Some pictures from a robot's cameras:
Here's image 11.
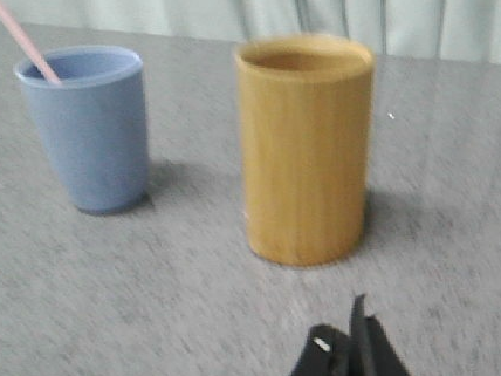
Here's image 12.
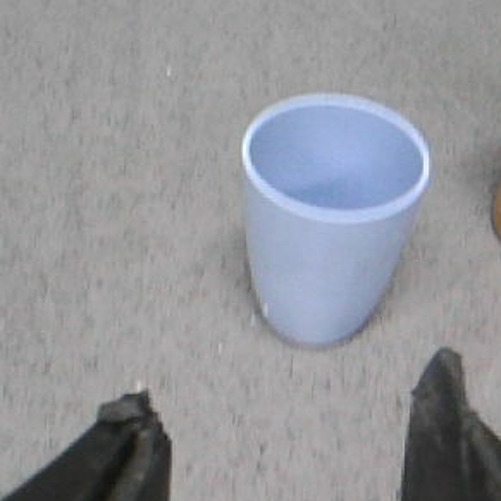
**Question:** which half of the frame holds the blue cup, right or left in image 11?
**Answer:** Left.

